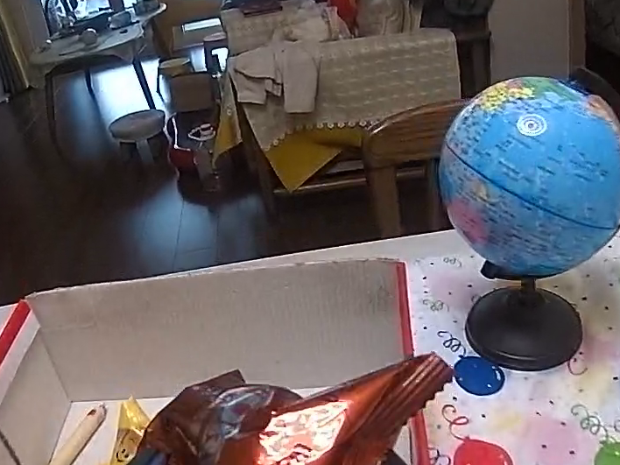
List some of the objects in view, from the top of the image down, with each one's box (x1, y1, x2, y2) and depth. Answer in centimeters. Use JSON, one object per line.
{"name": "wooden chair", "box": [362, 100, 468, 237], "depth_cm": 87.2}
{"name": "white stool", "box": [109, 109, 166, 156], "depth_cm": 292.5}

